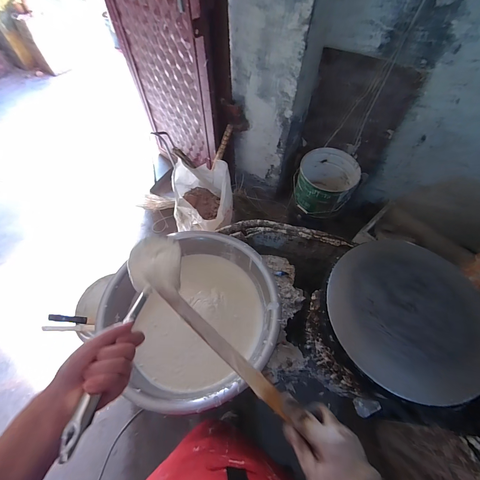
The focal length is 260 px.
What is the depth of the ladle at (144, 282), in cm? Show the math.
Edges: (154, 234), (67, 461)
Physical span ~ 35.7 cm
Span in pixels = sqrt((154 - 67)**2 + (461 - 234)**2) = 243 px
Distance = focal length * physical span / span in pixels = 260 * 35.7 / 243 = 38.2 cm
